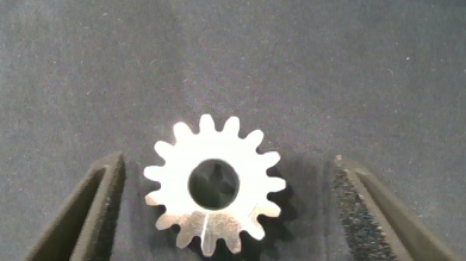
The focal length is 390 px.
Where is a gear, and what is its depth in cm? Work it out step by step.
Pixel: (215, 223)
Opposite edges: (206, 114), (221, 238)
Apparent span = sqrt((221 - 206)^2 + (238 - 114)^2) = 125 px
Physical span: about 3.7 cm
Distance from the camera = focal length * physical span / apparent span = 390 * 3.7 / 125 = 11.5 cm
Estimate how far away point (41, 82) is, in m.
0.143
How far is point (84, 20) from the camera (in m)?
0.143
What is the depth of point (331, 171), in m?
0.140
